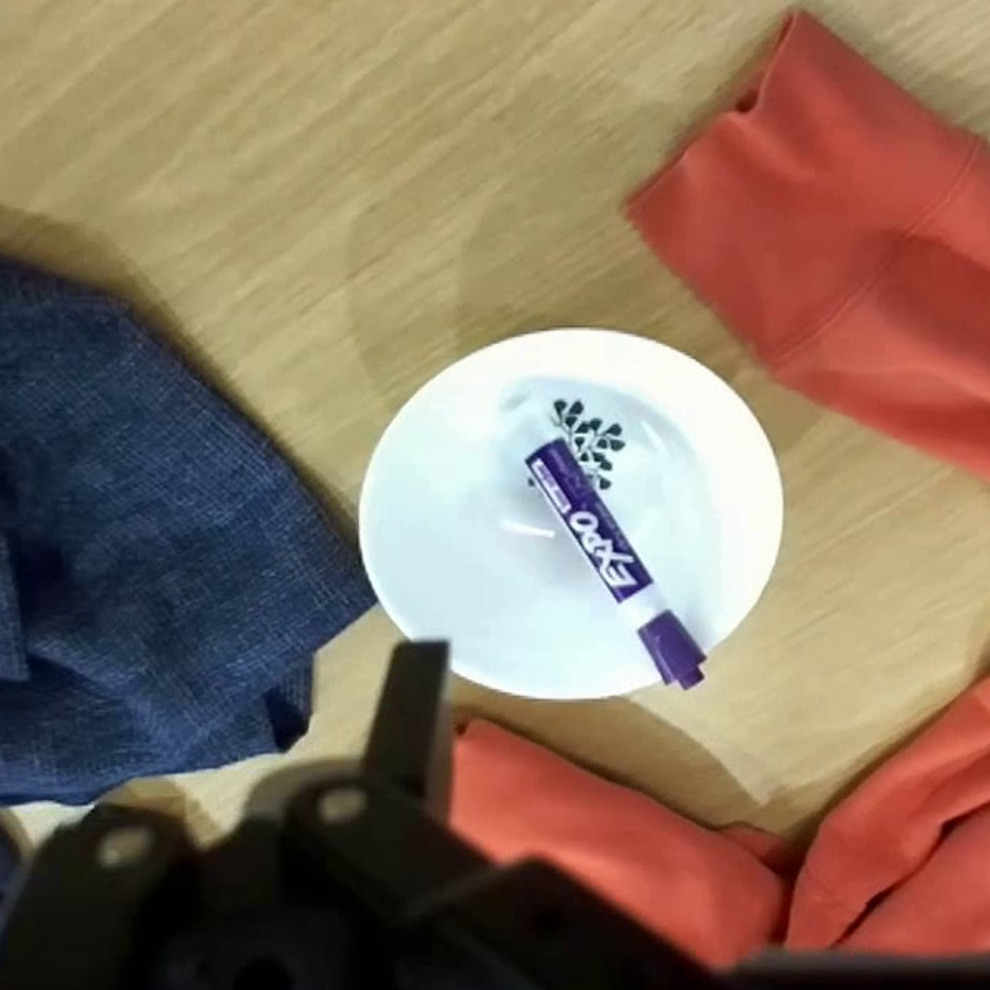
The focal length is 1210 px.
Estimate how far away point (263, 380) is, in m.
0.459
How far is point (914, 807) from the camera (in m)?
0.571
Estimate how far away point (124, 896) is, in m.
0.101
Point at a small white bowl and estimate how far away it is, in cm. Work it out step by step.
Location: (481, 575)
Opposite edges: (359, 514), (782, 514)
Size in pixels = 782 − 359 = 423 px
Real size ≈ 14.9 cm
Depth = focal length × real size ÷ size in pixels = 1210 × 14.9 ÷ 423 = 42.6 cm
